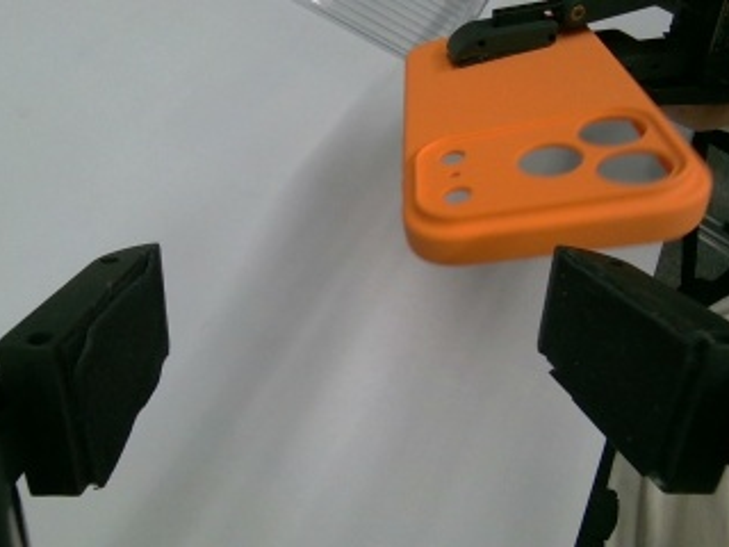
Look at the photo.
- depth reading for the point at (165,454): 207 mm.
- farthest of the point at (591,267) and the point at (456,386): The point at (456,386).
- line length the point at (527,35) to the point at (165,454): 227 mm.
- the point at (215,311) observed depth: 238 mm.
